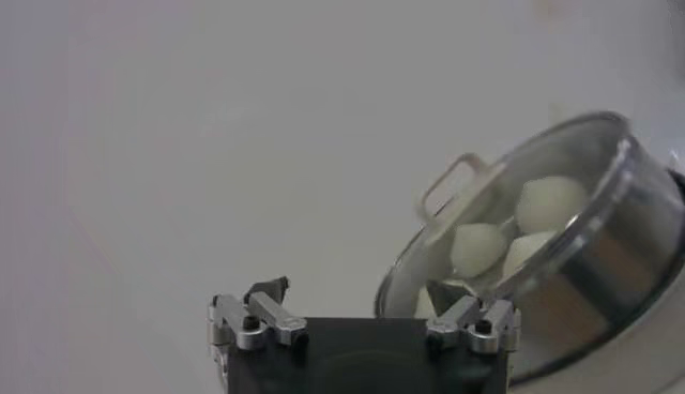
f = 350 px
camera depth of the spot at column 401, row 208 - 68.5 centimeters
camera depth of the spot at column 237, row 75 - 69.1 centimeters
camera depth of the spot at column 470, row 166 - 68.3 centimeters
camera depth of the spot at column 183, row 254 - 66.6 centimeters
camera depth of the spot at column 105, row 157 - 67.5 centimeters
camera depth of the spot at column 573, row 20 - 70.5 centimeters
